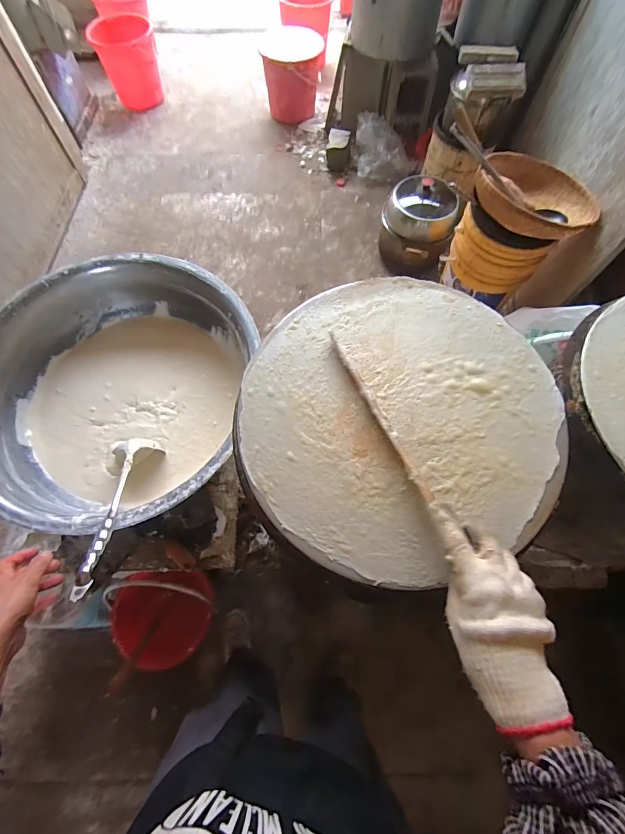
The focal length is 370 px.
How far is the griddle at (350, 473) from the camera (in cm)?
46.6
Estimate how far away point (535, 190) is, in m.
1.083
